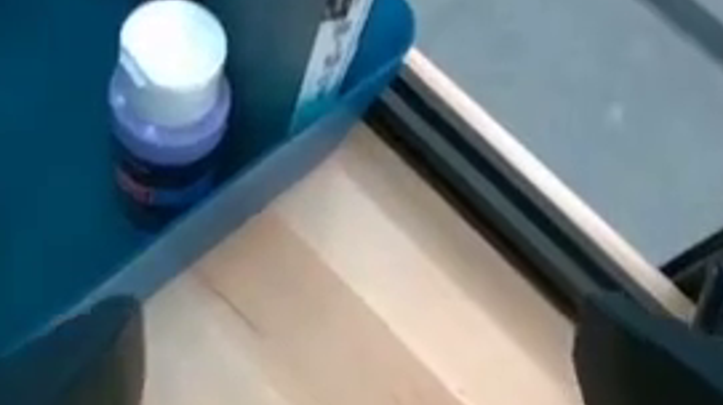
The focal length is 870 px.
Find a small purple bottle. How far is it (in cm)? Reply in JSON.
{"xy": [172, 86], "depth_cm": 21.7}
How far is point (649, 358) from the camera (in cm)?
8.8
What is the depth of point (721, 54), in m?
1.513
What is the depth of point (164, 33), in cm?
22.1
